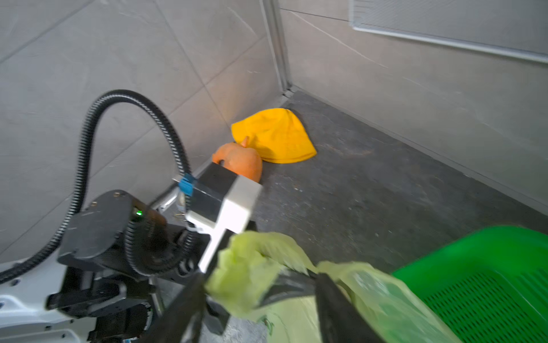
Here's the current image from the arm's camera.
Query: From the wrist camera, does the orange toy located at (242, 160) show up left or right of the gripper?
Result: left
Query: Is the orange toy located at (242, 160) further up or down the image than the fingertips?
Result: up
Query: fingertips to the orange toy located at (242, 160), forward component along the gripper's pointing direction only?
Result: ~39.7 cm
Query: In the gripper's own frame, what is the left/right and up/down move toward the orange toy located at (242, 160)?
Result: 6.2 cm left, 11.0 cm down
